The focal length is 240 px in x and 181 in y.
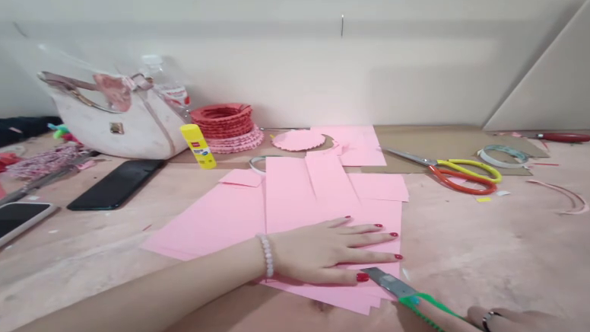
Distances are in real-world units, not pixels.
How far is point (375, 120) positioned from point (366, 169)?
0.237 metres

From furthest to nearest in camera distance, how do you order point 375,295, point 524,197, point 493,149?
point 493,149 → point 524,197 → point 375,295

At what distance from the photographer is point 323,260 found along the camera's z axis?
0.840 ft

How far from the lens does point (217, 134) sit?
53.1 centimetres

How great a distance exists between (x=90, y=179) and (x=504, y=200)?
2.430ft

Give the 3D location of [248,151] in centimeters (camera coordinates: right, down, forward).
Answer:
(-10.1, -4.3, 55.5)

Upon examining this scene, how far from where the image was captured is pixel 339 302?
0.235m

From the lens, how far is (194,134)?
447mm

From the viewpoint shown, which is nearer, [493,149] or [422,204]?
[422,204]

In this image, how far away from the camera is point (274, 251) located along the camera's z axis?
0.254m

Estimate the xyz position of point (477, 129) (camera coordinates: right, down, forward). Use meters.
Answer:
(0.465, -0.125, 0.564)

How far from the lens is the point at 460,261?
10.33 inches

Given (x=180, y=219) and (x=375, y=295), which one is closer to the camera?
(x=375, y=295)

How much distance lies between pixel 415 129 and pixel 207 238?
0.548 meters

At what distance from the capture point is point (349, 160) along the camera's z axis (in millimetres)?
474

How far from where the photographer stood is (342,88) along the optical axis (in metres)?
0.589

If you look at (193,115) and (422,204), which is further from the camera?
(193,115)

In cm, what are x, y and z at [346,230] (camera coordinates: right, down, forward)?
(6.7, 11.2, 30.0)

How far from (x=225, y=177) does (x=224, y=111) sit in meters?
0.242

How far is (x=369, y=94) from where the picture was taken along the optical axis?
0.575 meters

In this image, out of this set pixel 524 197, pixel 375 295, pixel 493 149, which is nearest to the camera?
pixel 375 295

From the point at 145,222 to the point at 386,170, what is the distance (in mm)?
414

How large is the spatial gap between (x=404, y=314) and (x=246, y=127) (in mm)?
505
